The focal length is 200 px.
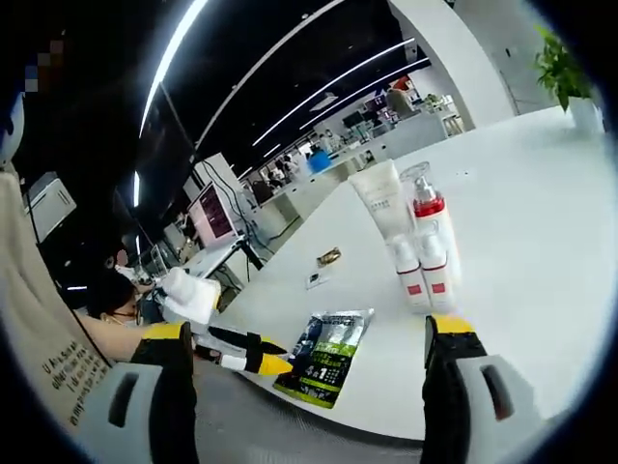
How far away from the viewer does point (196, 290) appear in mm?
212

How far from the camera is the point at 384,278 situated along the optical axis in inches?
12.86

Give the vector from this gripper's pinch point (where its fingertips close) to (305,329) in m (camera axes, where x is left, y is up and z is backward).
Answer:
(0.015, -0.116, -0.199)

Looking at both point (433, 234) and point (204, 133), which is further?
point (204, 133)

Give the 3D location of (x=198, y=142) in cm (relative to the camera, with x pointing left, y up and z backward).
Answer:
(220.3, 179.0, -340.4)

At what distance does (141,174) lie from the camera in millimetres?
784

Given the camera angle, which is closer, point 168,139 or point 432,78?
point 168,139

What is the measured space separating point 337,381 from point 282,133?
5971mm

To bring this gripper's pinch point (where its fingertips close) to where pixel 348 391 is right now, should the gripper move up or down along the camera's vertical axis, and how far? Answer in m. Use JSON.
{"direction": "down", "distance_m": 0.135}

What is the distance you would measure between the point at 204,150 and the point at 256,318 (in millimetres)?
4707

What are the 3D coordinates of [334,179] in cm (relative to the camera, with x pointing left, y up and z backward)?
(-40.0, 76.6, -292.3)

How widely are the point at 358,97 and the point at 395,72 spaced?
1318 millimetres

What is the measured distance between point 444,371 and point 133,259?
4760 millimetres

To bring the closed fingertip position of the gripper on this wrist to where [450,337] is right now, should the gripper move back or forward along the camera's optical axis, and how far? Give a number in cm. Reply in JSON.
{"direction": "back", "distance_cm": 6.5}

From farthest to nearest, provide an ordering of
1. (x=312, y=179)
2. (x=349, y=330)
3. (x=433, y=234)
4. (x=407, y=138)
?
(x=312, y=179)
(x=407, y=138)
(x=349, y=330)
(x=433, y=234)

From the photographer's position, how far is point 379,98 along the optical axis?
3822 mm

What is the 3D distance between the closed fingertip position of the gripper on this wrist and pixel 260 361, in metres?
0.14

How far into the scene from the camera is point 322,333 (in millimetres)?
298

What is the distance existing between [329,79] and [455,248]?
186.57 inches

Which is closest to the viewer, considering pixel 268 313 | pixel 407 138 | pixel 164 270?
pixel 268 313

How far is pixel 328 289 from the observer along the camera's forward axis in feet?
1.30

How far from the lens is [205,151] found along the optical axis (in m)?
4.09

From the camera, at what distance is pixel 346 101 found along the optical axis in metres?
4.66

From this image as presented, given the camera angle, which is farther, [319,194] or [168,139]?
[319,194]

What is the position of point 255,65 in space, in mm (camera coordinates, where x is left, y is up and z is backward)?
(746, 2376, -2120)

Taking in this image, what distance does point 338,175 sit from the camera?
2.99 metres

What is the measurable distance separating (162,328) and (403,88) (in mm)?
5975
